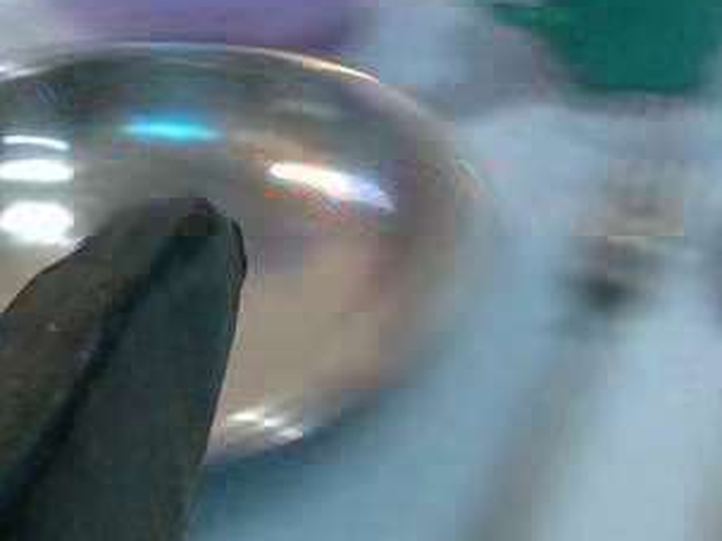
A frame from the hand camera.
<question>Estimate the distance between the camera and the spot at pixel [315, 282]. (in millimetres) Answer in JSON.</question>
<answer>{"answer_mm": 229}</answer>
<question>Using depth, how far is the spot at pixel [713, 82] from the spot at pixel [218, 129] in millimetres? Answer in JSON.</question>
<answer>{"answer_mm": 155}</answer>
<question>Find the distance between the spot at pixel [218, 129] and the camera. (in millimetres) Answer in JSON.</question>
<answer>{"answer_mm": 273}</answer>
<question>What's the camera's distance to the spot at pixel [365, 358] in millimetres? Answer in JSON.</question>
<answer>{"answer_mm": 191}</answer>
